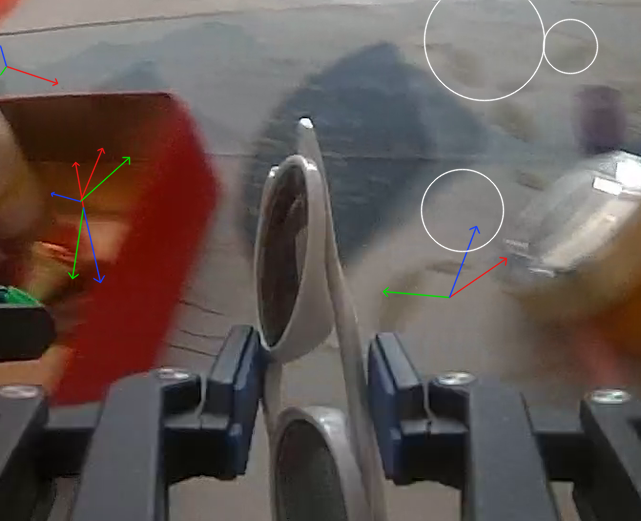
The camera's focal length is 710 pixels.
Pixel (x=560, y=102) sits 14.7 inches from the camera.
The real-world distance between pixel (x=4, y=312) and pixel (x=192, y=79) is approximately 11.3 inches.
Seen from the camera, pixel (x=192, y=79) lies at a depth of 17.9 inches.
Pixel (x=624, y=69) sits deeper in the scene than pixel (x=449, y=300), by 2.6 inches.
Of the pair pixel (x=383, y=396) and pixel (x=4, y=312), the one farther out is pixel (x=4, y=312).
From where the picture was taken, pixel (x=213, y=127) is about 16.5 inches away.
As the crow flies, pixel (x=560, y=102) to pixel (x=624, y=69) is 2.0 inches.
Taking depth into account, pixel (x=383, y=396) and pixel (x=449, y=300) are 8.3 inches apart.
